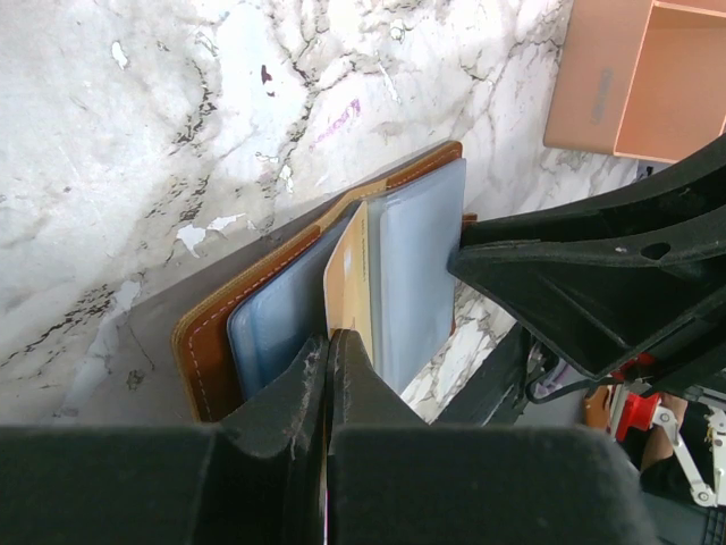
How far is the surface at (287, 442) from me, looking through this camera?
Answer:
67 mm
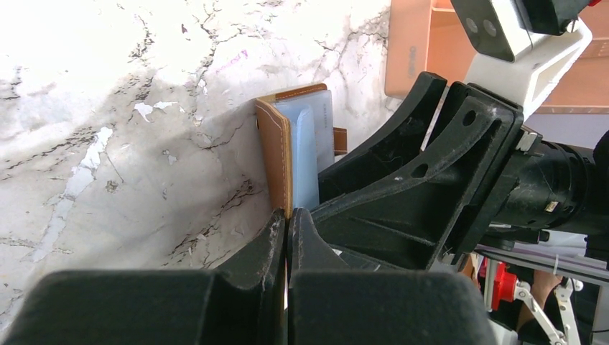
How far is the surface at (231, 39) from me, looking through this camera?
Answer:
179 mm
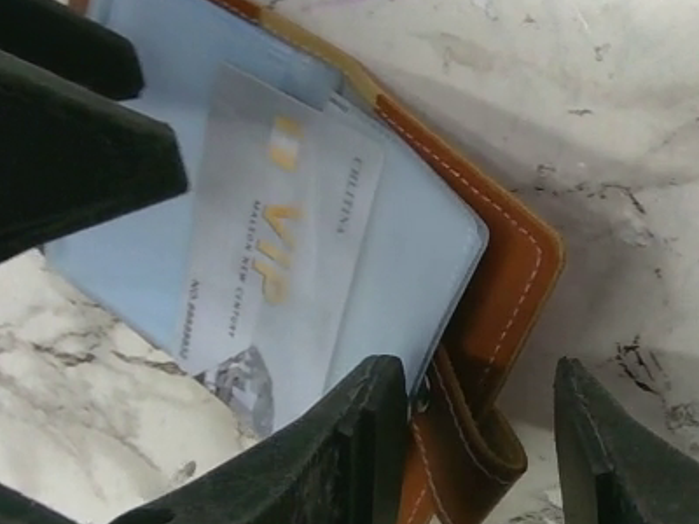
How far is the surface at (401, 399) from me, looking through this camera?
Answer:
135 mm
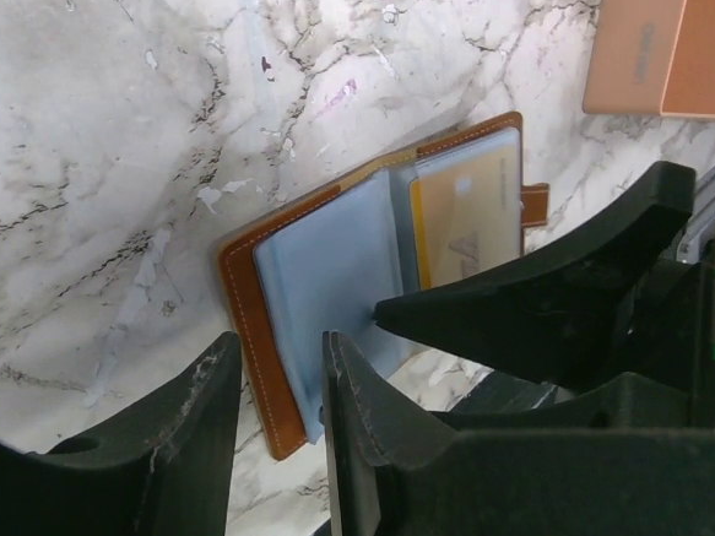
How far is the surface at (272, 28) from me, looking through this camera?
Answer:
170 mm
